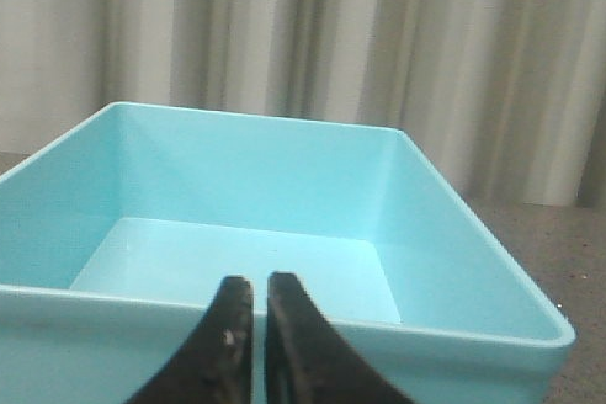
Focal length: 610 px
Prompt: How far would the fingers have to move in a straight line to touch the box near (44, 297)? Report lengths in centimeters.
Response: ~10.9 centimeters

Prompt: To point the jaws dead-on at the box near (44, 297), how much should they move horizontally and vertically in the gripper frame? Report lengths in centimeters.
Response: left 6.8 centimeters, then down 3.6 centimeters

